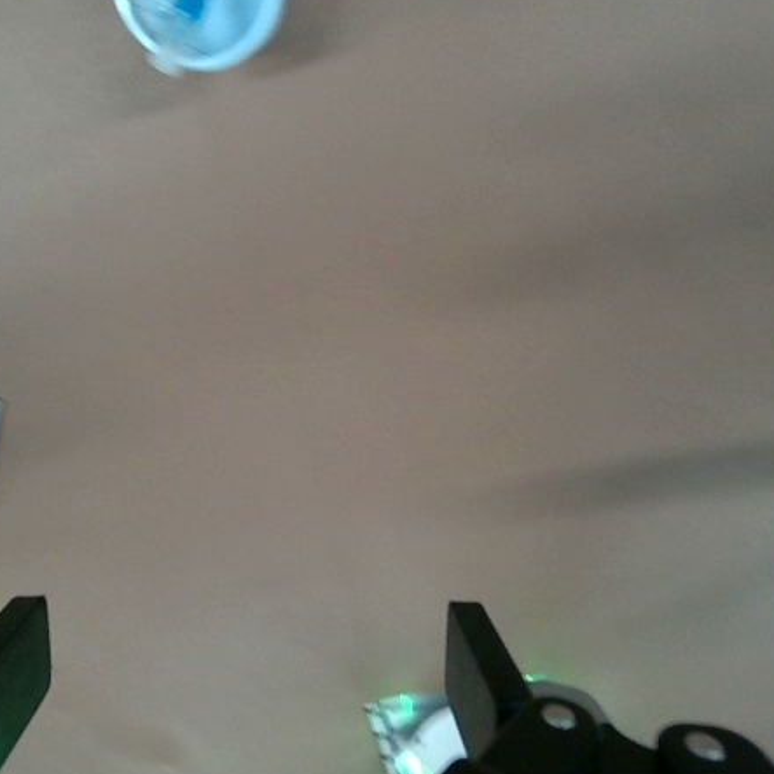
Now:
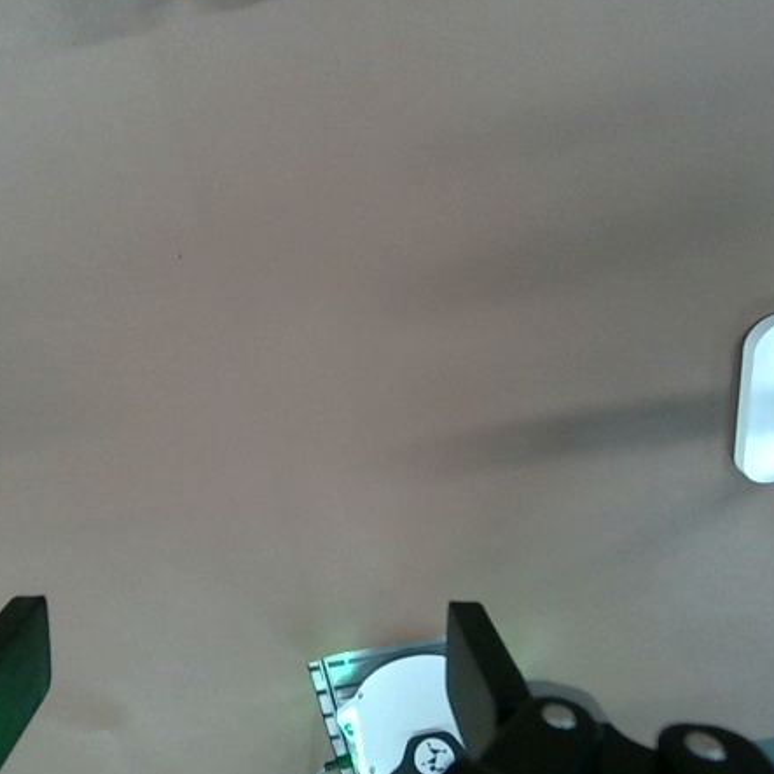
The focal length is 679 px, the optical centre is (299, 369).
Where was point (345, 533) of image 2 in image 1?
[400, 579]
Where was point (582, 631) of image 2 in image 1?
[653, 681]
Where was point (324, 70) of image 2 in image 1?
[368, 129]
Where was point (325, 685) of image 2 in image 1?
[382, 728]
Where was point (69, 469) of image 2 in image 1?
[128, 515]
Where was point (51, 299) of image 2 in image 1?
[108, 355]
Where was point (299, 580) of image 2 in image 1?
[355, 625]
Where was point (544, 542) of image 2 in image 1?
[608, 590]
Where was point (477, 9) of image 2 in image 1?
[523, 61]
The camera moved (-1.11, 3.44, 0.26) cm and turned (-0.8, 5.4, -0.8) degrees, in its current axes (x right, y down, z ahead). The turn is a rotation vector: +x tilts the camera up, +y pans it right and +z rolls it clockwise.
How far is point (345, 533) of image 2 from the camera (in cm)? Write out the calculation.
Same point in image 1: (400, 579)
Lens distortion: small
Without the rotation = (400, 579) rotated by (0.8, -5.4, 0.8) degrees = (332, 568)
Parallax in y = 568 - 533 = 35 px
Pixels from centre = 568 - 369 = 199 px
Depth = (focal length * move down - pixels from centre * move ahead) / parallax = (679 * 3.44 - 199 * 0.26) / 35 = (2335.76 - 51.74) / 35 = 2284.02 / 35 = 65.3 cm
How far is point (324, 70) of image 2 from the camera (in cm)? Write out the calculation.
Same point in image 1: (368, 129)
Lens distortion: small
Without the rotation = (368, 129) rotated by (0.8, -5.4, 0.8) degrees = (307, 120)
Parallax in y = 120 - 70 = 50 px
Pixels from centre = 120 - 369 = -249 px
Depth = (focal length * move down - pixels from centre * move ahead) / parallax = (679 * 3.44 - (-249) * 0.26) / 50 = (2335.76 - (-64.74)) / 50 = 2400.5 / 50 = 48.0 cm
